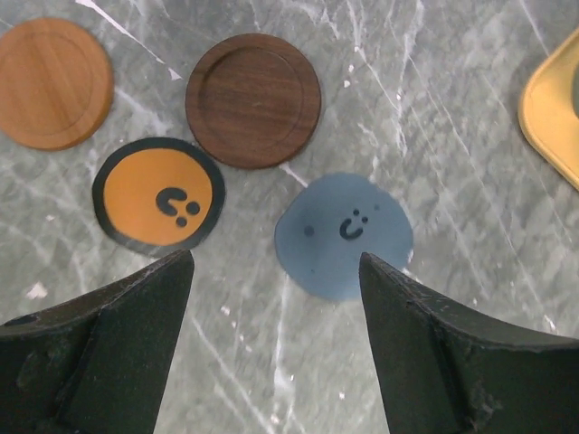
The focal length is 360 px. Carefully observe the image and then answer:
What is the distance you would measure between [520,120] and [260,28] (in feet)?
0.591

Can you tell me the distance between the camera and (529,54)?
229 mm

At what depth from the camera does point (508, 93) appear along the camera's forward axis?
0.230 metres

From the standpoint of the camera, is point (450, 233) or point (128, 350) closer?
point (128, 350)

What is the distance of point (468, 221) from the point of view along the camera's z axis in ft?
0.765

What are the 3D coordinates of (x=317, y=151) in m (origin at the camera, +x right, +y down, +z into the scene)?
(0.020, -0.045, 0.237)

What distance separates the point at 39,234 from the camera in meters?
0.248

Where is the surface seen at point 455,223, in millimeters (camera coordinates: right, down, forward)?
(111, 3, 234)

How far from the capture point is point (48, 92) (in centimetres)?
23.9

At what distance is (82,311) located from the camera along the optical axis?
0.265ft

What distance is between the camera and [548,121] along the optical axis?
0.225 meters

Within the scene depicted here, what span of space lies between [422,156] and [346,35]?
0.313ft

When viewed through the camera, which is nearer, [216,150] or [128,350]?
[128,350]

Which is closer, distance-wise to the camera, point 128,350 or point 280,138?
point 128,350

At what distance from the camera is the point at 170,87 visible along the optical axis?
24.1 cm

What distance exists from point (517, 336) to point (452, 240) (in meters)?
0.180

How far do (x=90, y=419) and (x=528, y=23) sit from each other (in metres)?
0.304

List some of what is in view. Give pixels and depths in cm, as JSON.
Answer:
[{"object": "dark brown coaster", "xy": [252, 100], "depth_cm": 23.3}, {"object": "slate blue coaster", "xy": [343, 236], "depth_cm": 23.7}, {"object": "orange coaster", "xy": [52, 84], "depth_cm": 23.9}]
